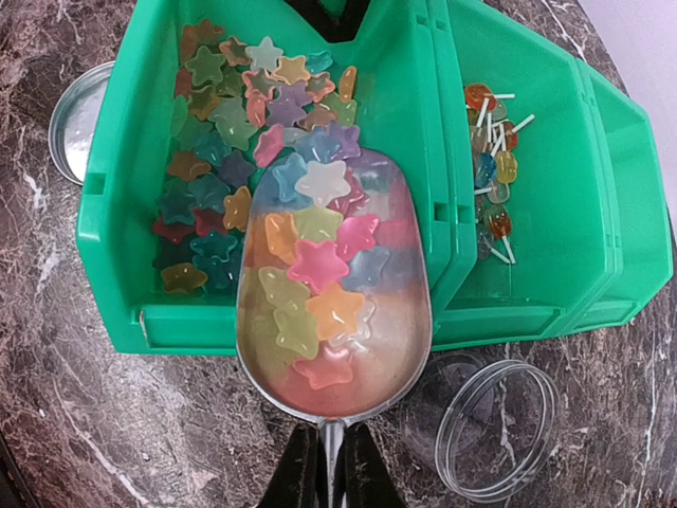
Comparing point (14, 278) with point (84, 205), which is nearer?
point (84, 205)

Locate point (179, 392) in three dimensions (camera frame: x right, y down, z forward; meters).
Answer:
(-0.084, 0.077, 0.182)

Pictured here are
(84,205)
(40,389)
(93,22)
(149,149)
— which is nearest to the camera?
(84,205)

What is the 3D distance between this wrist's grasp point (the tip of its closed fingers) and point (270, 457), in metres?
0.124

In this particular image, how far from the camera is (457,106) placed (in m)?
0.127

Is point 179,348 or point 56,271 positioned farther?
point 56,271

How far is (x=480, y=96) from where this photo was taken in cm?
19.9

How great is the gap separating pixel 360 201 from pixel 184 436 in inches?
6.51

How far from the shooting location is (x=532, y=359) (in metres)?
0.243

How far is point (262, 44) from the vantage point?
0.568ft

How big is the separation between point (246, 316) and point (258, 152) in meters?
0.094

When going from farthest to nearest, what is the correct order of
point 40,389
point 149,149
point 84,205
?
point 40,389, point 149,149, point 84,205

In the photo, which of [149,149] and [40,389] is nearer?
[149,149]

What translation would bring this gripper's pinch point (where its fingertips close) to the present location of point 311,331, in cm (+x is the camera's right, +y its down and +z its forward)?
(-0.5, -3.0, 0.8)

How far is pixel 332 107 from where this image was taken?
0.183m

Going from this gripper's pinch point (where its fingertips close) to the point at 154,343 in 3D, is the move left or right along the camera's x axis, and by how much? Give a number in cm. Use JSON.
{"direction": "left", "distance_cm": 6.9}

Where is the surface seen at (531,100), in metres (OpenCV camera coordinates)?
(0.132, -0.101, 0.197)

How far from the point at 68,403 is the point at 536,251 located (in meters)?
0.302

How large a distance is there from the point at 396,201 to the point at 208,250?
0.286 ft

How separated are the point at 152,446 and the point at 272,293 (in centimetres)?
14.9

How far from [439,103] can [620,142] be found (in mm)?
222

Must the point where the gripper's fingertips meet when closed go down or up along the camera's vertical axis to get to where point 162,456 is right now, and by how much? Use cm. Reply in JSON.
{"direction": "down", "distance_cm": 6.7}

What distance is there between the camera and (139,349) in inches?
5.12

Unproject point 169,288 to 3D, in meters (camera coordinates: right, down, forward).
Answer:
(-0.071, 0.015, 0.151)

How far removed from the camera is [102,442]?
0.166 meters

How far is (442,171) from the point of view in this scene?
121 mm

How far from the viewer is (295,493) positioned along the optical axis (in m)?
0.061
